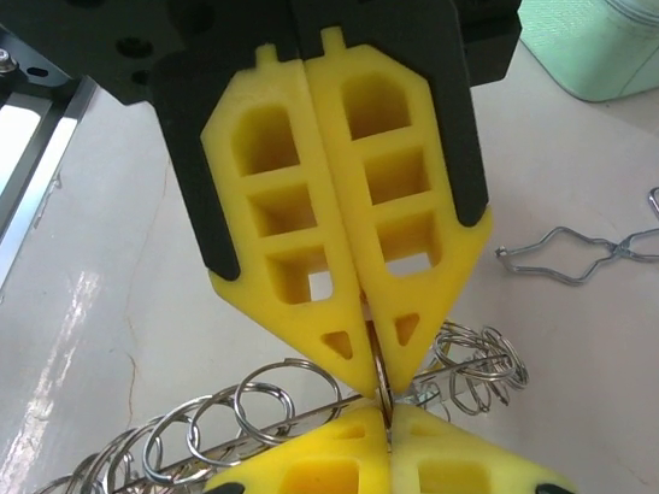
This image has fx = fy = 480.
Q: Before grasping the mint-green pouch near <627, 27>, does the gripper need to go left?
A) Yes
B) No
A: B)
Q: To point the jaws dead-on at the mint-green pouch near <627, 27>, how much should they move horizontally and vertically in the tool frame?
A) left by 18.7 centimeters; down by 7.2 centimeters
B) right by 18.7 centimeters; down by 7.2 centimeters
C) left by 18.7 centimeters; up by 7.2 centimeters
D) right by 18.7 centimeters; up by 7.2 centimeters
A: D)
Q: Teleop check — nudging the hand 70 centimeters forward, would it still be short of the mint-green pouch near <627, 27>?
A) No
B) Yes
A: A)
